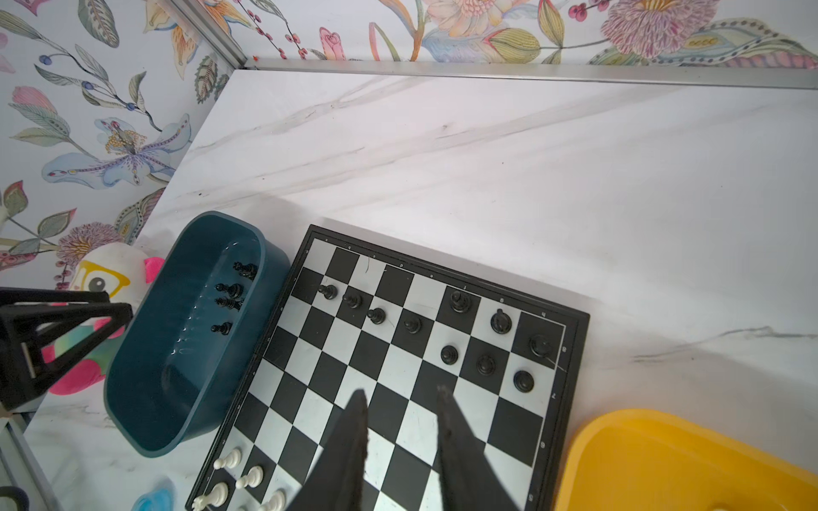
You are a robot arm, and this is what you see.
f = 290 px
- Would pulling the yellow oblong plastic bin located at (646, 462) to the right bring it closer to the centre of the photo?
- no
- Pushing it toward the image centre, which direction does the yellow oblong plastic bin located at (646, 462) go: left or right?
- left
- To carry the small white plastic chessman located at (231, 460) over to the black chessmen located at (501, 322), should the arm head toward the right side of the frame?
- yes
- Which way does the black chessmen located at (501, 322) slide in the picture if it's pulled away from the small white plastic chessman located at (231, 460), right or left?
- right
